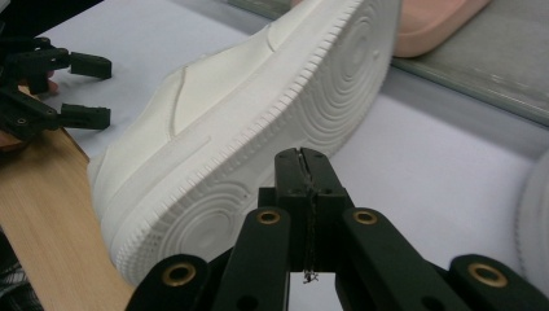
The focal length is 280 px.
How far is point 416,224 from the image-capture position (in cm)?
19.6

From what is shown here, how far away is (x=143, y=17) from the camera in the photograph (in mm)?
404

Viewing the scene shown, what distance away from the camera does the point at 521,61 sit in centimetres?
26.1

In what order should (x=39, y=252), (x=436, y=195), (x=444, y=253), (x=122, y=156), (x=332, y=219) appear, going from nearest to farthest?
(x=332, y=219)
(x=122, y=156)
(x=444, y=253)
(x=436, y=195)
(x=39, y=252)

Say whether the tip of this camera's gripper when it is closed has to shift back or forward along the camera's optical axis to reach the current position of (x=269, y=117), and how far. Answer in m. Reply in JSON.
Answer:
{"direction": "forward", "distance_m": 0.045}

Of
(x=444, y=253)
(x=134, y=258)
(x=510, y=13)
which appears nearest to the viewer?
(x=134, y=258)

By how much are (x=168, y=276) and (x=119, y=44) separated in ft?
1.325

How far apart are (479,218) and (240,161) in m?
0.170

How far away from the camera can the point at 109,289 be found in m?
0.217

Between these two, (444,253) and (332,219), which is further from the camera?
(444,253)

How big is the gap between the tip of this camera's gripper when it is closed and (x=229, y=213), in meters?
0.069

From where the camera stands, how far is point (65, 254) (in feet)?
0.779

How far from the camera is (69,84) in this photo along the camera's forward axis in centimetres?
33.8

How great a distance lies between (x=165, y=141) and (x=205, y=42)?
23.6 centimetres

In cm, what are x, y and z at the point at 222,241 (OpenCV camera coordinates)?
(-3.2, 5.3, 17.3)

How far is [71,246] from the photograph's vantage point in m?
0.241

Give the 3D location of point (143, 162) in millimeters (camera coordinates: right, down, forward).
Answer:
(-70, 4, 149)

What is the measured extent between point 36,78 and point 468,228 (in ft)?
1.376

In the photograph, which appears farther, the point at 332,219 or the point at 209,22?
the point at 209,22

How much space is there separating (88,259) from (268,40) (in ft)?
0.741

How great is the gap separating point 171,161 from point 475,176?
0.214 meters

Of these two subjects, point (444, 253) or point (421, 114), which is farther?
point (421, 114)

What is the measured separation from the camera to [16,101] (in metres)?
0.242

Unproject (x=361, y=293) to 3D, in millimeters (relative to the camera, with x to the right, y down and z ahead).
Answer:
(20, 32, 65)

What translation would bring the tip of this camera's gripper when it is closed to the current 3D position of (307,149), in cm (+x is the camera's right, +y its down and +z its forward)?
(0.5, -0.9, 0.6)

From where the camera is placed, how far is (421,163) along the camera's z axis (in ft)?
0.723

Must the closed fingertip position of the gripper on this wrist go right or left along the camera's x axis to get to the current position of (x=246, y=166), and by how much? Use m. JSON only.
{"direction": "left", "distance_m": 0.024}
